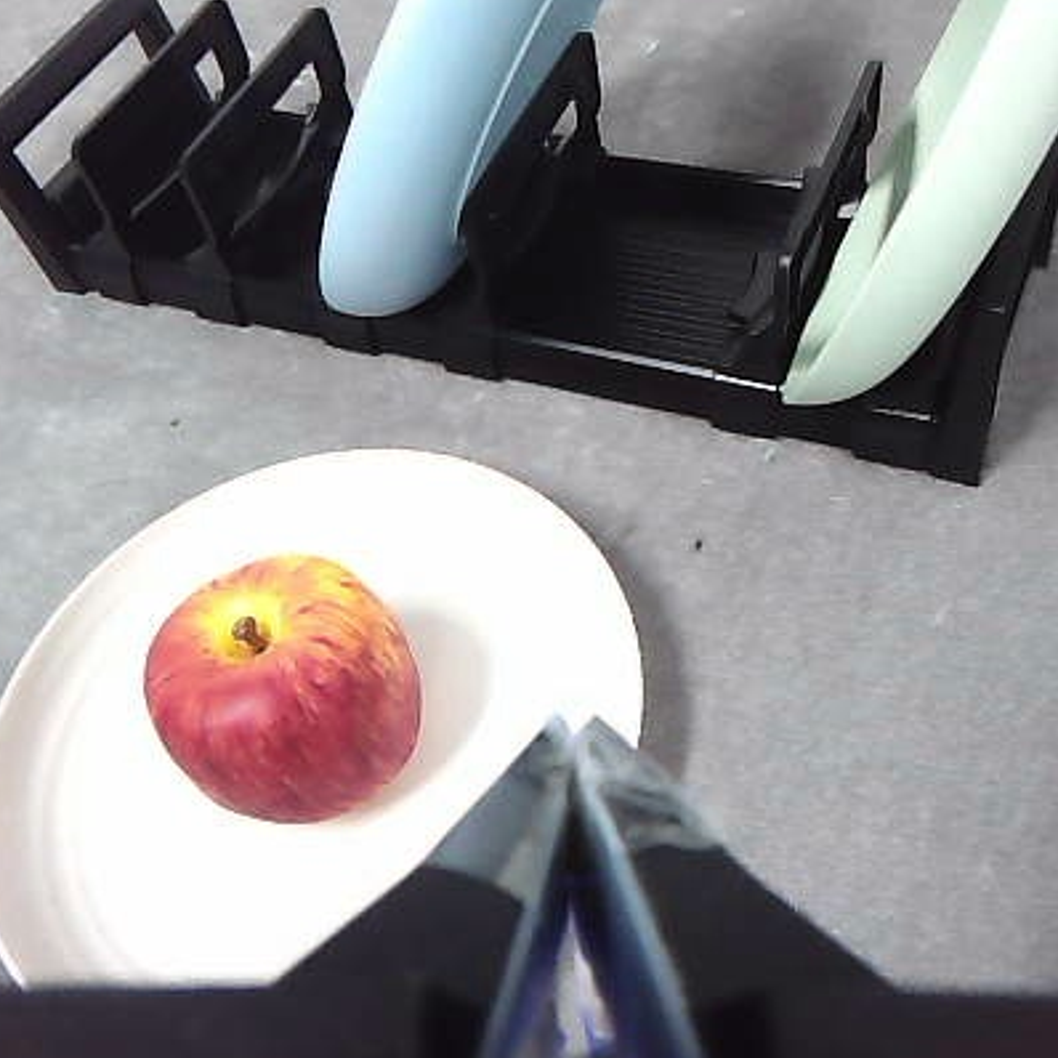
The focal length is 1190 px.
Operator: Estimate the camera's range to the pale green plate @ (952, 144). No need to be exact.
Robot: The camera is separated from the pale green plate @ (952, 144) by 27cm.
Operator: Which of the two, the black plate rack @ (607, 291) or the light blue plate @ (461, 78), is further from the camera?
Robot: In this photo, of the black plate rack @ (607, 291) and the light blue plate @ (461, 78), the more distant one is the black plate rack.
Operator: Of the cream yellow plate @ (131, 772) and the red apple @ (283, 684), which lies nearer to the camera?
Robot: In the comparison between the cream yellow plate @ (131, 772) and the red apple @ (283, 684), the closer to the camera is the red apple.
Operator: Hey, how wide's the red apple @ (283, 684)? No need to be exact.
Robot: Width-wise, the red apple @ (283, 684) comes in at 7cm.
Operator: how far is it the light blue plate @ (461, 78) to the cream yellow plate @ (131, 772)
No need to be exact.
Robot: The vector from the light blue plate @ (461, 78) to the cream yellow plate @ (131, 772) has a length of 23cm.
